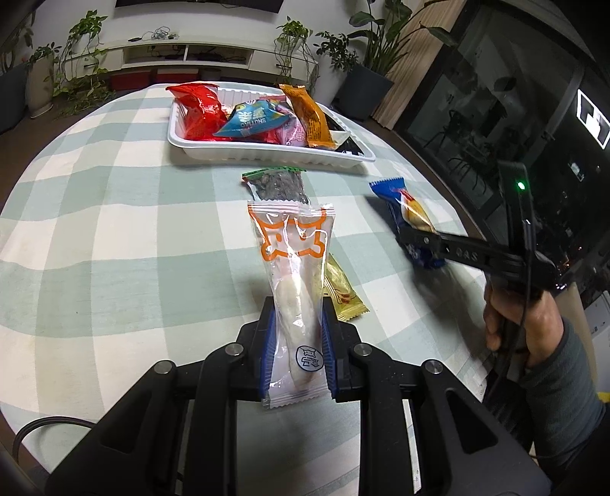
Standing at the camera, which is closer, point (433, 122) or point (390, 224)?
point (390, 224)

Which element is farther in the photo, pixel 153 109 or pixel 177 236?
pixel 153 109

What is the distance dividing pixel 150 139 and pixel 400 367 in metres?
0.337

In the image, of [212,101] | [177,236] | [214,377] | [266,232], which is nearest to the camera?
[214,377]

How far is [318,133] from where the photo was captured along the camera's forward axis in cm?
29.8

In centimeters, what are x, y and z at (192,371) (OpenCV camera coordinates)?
(-3.6, 4.4, 6.5)

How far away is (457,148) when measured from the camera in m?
2.246

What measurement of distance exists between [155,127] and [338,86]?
7.263ft

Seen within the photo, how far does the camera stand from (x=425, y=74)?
1840 millimetres

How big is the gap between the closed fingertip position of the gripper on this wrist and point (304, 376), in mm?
42

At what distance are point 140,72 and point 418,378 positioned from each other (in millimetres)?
2277

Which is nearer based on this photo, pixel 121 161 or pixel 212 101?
pixel 121 161

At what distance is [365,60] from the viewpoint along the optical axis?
1.739 m

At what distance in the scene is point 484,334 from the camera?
23.9 centimetres

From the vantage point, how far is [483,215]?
184.4 cm

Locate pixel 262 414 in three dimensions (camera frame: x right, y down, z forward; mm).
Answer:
(-23, 110, 120)

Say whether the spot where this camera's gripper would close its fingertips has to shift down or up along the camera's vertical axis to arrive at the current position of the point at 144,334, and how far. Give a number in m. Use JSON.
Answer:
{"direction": "down", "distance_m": 0.026}

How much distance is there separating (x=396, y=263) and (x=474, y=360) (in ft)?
0.562

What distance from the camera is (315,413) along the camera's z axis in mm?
131

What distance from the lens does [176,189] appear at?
0.207m

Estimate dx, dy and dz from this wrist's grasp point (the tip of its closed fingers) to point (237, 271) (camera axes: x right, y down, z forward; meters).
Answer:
(-0.048, -0.013, 0.049)

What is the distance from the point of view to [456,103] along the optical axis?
205.2cm

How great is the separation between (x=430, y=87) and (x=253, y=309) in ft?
10.292

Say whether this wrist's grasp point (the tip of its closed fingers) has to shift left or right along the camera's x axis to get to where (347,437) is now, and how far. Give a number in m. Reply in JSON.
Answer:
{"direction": "right", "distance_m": 0.035}

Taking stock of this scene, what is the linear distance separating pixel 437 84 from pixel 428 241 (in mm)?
3113

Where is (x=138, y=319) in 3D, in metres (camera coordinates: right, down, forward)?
(-0.109, 0.052, 0.126)

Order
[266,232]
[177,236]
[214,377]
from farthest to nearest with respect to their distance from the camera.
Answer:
1. [177,236]
2. [266,232]
3. [214,377]
